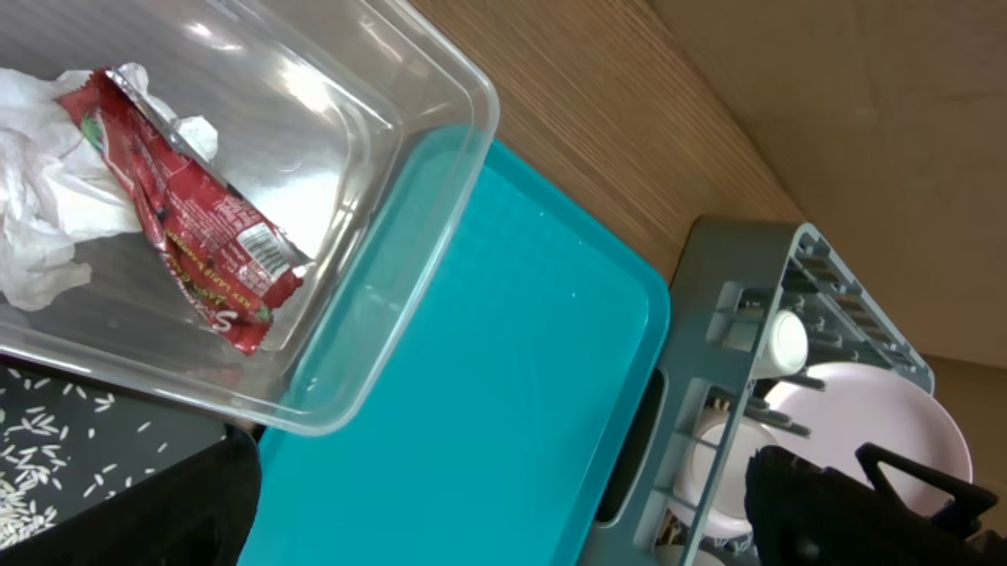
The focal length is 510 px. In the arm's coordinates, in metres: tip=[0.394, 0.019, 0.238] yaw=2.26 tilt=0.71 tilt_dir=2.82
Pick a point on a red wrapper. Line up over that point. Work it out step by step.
Red wrapper: pixel (228, 253)
Spot straight below the gripper: (263, 311)
Offset right in the image ~ -0.014 m
Offset up in the image ~ 0.031 m
Image right, in the arm's axes = (cos(yaw), sin(yaw)) = (cos(2.26), sin(2.26)) = (-0.636, 0.772)
Image up, in the arm's axes = (-sin(yaw), cos(yaw)) = (-0.772, -0.636)
Move = offset right * image right + offset up * image up = -0.014 * (-0.636, 0.772) + 0.031 * (-0.772, -0.636) = (-0.015, -0.031) m
Goal = tip + move = (0.394, 0.019) + (-0.015, -0.031) = (0.379, -0.012) m
Distance to move = sqrt((-0.015)**2 + (-0.031)**2) = 0.034 m
Lined up already (within 0.02 m)? 0.034 >= 0.02, so no
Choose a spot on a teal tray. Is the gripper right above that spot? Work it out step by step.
Teal tray: pixel (460, 477)
Spot straight below the gripper: (263, 311)
Offset right in the image ~ 0.138 m
Offset up in the image ~ -0.141 m
Image right, in the arm's axes = (cos(yaw), sin(yaw)) = (cos(2.26), sin(2.26)) = (-0.636, 0.772)
Image up, in the arm's axes = (-sin(yaw), cos(yaw)) = (-0.772, -0.636)
Move = offset right * image right + offset up * image up = 0.138 * (-0.636, 0.772) + (-0.141) * (-0.772, -0.636) = (0.021, 0.196) m
Goal = tip + move = (0.394, 0.019) + (0.021, 0.196) = (0.415, 0.215) m
Distance to move = sqrt(0.021**2 + 0.196**2) = 0.197 m
Lined up (within 0.02 m)? 0.197 >= 0.02, so no
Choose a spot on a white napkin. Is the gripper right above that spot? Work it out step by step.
White napkin: pixel (65, 202)
Spot straight below the gripper: (263, 311)
Offset right in the image ~ -0.077 m
Offset up in the image ~ 0.054 m
Image right, in the arm's axes = (cos(yaw), sin(yaw)) = (cos(2.26), sin(2.26)) = (-0.636, 0.772)
Image up, in the arm's axes = (-sin(yaw), cos(yaw)) = (-0.772, -0.636)
Move = offset right * image right + offset up * image up = -0.077 * (-0.636, 0.772) + 0.054 * (-0.772, -0.636) = (0.007, -0.094) m
Goal = tip + move = (0.394, 0.019) + (0.007, -0.094) = (0.401, -0.075) m
Distance to move = sqrt(0.007**2 + (-0.094)**2) = 0.094 m
Lined up (within 0.02 m)? 0.094 >= 0.02, so no
